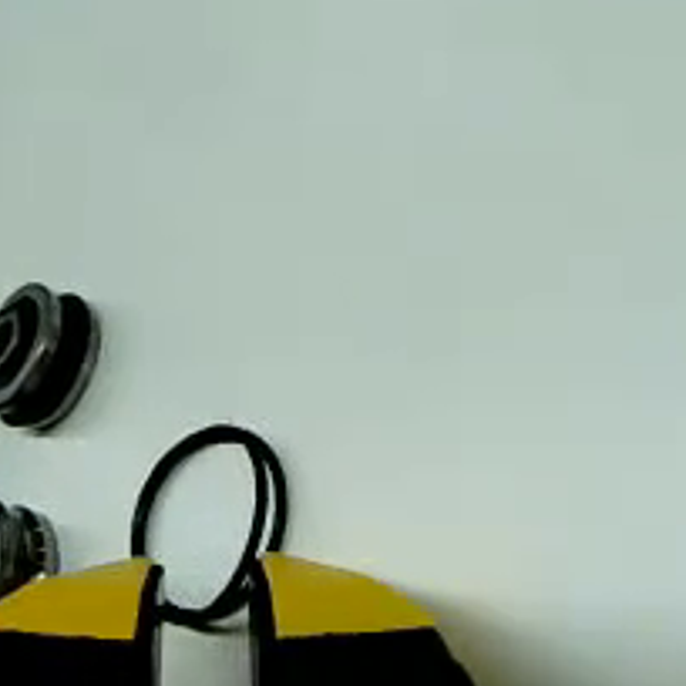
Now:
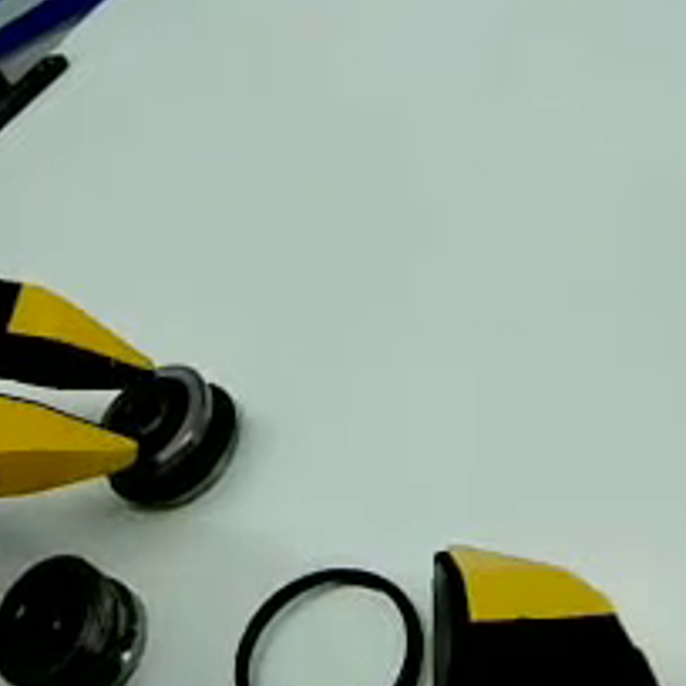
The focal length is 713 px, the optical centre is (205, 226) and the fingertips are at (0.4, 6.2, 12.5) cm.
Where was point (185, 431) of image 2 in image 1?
[38, 343]
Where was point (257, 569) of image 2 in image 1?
[135, 454]
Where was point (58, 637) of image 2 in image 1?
out of view
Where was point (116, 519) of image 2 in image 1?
[8, 446]
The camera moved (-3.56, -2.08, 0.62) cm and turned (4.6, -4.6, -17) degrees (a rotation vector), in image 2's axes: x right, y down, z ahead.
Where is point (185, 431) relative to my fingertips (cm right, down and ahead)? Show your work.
Match in image 1: (38, 343)
Lens distortion: small
Without the rotation = (38, 343) rotated by (-4.6, 4.6, 17) degrees = (60, 354)
Parallax in x = 60 − 185 = -125 px
Pixels from centre = 60 − 205 = -145 px
Depth = (focal length × move right − pixels from centre × move ahead) ÷ parallax = (713 × (-3.56) − (-145) × 0.62) ÷ (-125) = (-2538.28 − (-89.9)) ÷ (-125) = -2448.38 ÷ (-125) = 19.6 cm
Right of the camera ≈ -0.6 cm
Down from the camera ≈ 5.8 cm
Offset = (right, down, depth) − fingertips = (-0.6, 5.8, 19.6) − (0.4, 6.2, 12.5) = (-1.0, -0.4, 7.1) cm
Between the fingers? no
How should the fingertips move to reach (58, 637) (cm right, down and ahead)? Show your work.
Match in image 1: out of view, so can't triangulate
Estimated depth ≈ 15.4 cm
Right of the camera ≈ -3.7 cm
Down from the camera ≈ 10.2 cm
Offset = (right, down, depth) − fingertips = (-3.7, 10.2, 15.4) − (0.4, 6.2, 12.5) = (-4.1, 4.0, 2.9) cm
Between the fingers? no
